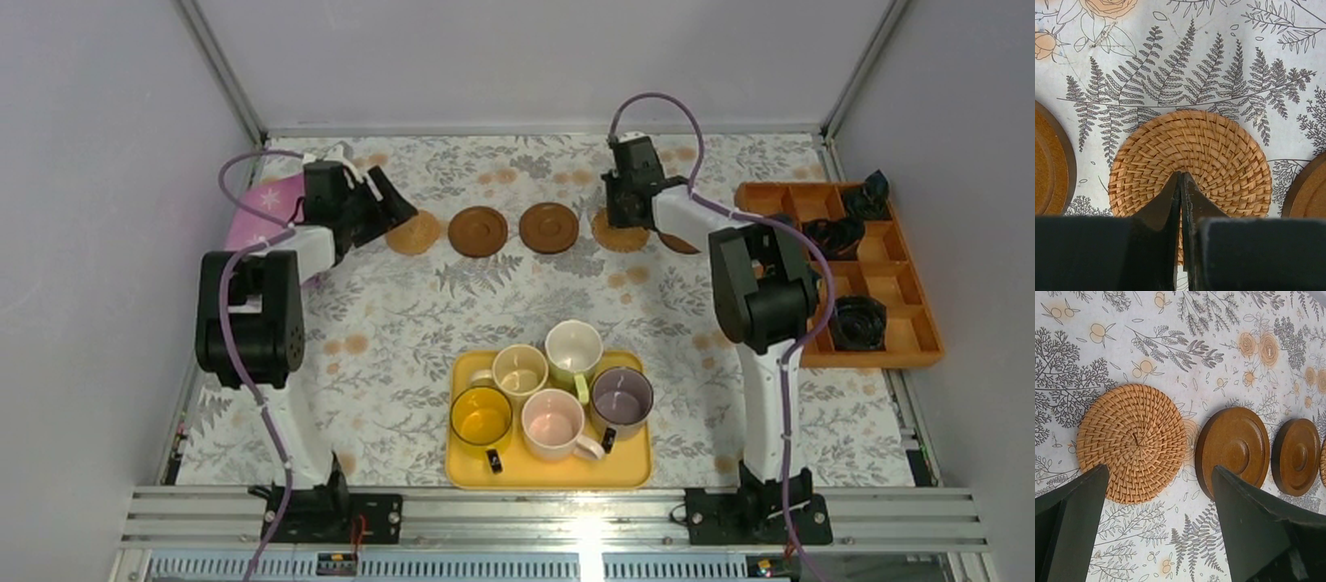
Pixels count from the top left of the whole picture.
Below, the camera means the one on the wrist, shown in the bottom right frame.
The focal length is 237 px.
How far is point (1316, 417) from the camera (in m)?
0.366
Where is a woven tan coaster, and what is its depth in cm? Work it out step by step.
Location: (1131, 449)
Edge pixels: (1094, 402), (1170, 481)
Span in the image = sqrt((1170 - 1094)**2 + (481 - 402)**2) = 110 px
Physical span ~ 9.5 cm
Distance from the camera = focal length * physical span / span in the image = 237 * 9.5 / 110 = 20.5 cm
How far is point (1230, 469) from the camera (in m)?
0.257
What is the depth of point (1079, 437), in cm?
17.1
